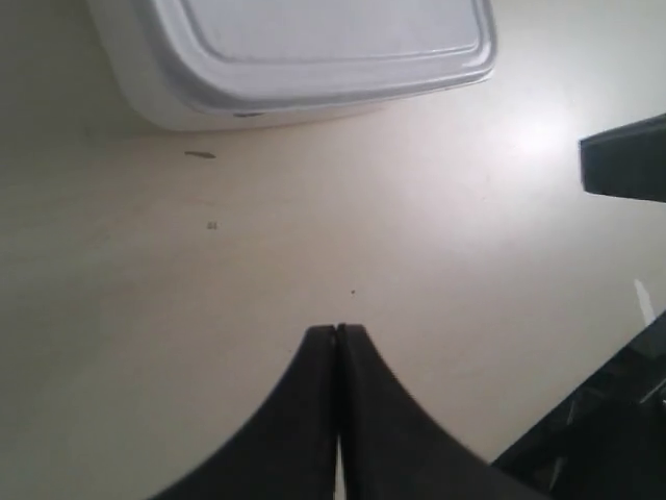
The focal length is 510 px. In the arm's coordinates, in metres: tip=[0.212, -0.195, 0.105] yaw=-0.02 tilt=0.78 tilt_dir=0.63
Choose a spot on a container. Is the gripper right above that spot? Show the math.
Container: at (312, 52)
Spot straight below the gripper: (162, 323)
Gap right in the image: about 0.034 m
Gap up in the image: about 0.104 m
Image right, in the arm's axes = (cos(yaw), sin(yaw)) = (cos(-0.02), sin(-0.02)) = (1.000, -0.020)
Image up, in the arm's axes = (-sin(yaw), cos(yaw)) = (0.020, 1.000)
Move = gap right * image right + gap up * image up = 0.034 * (1.000, -0.020) + 0.104 * (0.020, 1.000) = (0.036, 0.103) m
Target = tip + move = (0.212, -0.195) + (0.036, 0.103) = (0.248, -0.092) m
Length of the move = sqrt(0.036^2 + 0.103^2) = 0.109 m
Lined up (within 0.02 m)? 0.109 >= 0.02, so no
